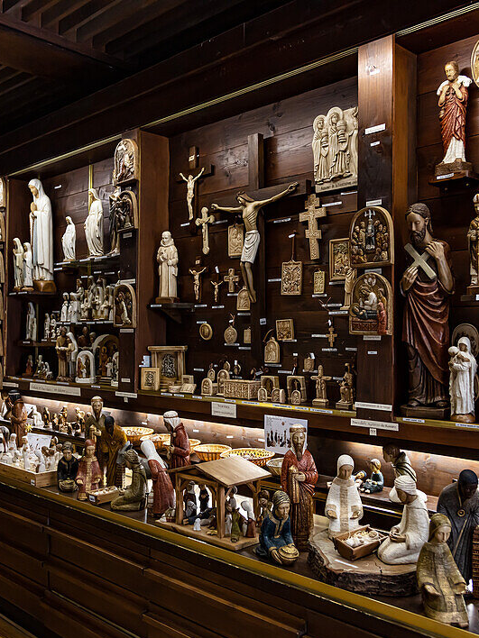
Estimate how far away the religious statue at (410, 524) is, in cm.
247.9
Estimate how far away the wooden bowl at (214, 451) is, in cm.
392.7
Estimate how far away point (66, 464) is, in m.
4.19
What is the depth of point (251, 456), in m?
3.84
